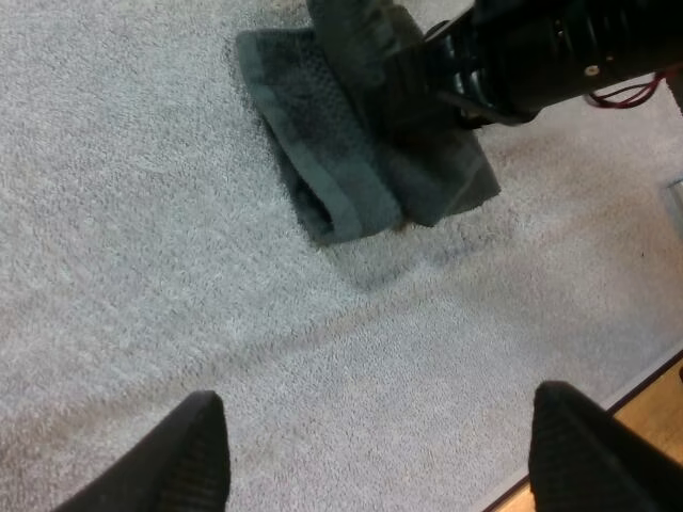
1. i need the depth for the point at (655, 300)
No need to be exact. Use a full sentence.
From the viewpoint of this photo, the point at (655, 300) is 52 cm away.
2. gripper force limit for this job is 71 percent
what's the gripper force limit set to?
71 percent
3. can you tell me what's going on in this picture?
a black robot arm is reaching in from the top right to a dark crumpled cloth, with two black gripper fingers showing at the bottom edge.
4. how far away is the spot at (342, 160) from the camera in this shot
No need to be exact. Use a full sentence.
The spot at (342, 160) has a depth from the camera of 38 cm.
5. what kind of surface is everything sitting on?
it's a light grey, fuzzy fabric covering, with a bit of wood showing at the bottom right.
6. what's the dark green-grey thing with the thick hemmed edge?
a cloth, probably a small towel
